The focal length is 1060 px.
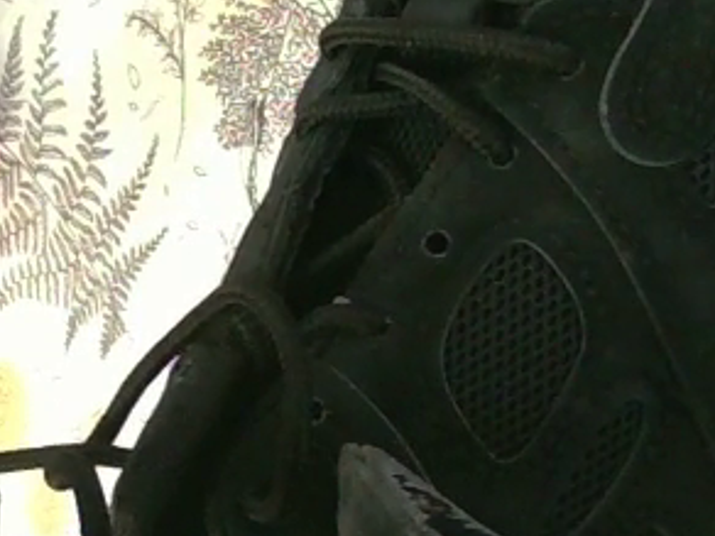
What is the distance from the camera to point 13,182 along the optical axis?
1.180 ft

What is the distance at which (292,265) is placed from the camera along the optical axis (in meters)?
0.16

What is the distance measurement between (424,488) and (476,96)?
6.1 centimetres

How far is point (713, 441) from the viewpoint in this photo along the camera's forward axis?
0.509 ft

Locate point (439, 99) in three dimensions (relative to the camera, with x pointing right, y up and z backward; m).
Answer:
(0.011, 0.024, -0.160)

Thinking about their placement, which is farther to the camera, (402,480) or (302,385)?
(302,385)

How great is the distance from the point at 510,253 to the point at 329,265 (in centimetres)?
2.7

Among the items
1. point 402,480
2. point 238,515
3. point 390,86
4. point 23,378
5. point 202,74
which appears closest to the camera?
point 402,480

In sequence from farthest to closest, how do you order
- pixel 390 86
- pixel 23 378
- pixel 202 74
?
pixel 23 378 → pixel 202 74 → pixel 390 86

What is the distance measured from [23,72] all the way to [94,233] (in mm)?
72

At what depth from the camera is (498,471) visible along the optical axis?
0.15 metres

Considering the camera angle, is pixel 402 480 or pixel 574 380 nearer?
pixel 402 480

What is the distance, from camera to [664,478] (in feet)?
0.50

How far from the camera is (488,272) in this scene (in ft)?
0.50

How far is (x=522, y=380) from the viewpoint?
0.15 meters

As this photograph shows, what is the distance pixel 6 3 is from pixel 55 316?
0.12 meters

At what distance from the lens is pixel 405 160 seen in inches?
6.57

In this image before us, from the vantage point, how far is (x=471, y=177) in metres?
0.16

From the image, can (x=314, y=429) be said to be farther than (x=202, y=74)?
No

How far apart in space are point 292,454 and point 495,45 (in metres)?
0.06

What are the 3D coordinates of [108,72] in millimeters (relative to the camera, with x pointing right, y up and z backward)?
(-79, 62, -331)

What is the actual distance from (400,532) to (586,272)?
2.25 inches

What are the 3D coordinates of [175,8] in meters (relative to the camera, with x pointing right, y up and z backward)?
(-0.055, 0.077, -0.314)
